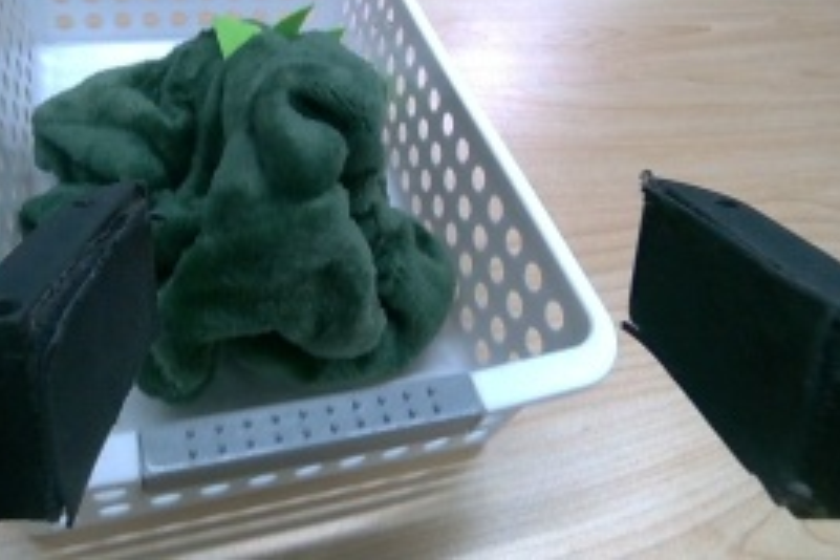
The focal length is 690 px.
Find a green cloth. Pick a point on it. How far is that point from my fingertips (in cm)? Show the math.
Where the fingertips would meet: pixel (382, 228), depth ≈ 11.4 cm
Green cloth: pixel (303, 272), depth ≈ 17.8 cm
Forward = object depth - fingertip depth = 17.8 - 11.4 = 6.4 cm
Right of the fingertips ≈ -1.5 cm
Down from the fingertips ≈ 1.6 cm
Total distance = sqrt(forward^2 + right^2 + down^2) = sqrt(6.4^2 + (-1.5)^2 + 1.6^2) = 6.8 cm
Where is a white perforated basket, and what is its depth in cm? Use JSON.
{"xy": [70, 17], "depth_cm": 33.7}
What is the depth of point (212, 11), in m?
0.355
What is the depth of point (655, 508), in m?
0.230
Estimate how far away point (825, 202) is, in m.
0.352
